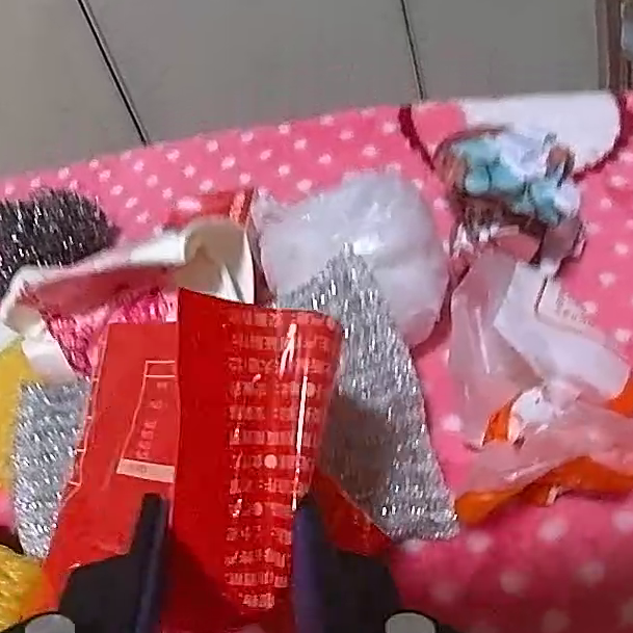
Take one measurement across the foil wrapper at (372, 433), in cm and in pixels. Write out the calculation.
Actual size ≈ 8.5 cm
Edges: (327, 265), (402, 540)
Apparent size = √((402 − 327)² + (540 − 265)²) = 285 px
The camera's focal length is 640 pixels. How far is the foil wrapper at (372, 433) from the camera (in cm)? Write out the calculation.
Depth = focal length × actual size ÷ apparent size = 640 × 8.5 ÷ 285 = 19.1 cm
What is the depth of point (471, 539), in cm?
16.4
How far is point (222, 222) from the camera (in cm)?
21.8
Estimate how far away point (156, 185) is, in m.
0.335
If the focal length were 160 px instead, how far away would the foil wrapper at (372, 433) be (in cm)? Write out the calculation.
Depth = focal length × actual size ÷ apparent size = 160 × 8.5 ÷ 285 = 4.8 cm
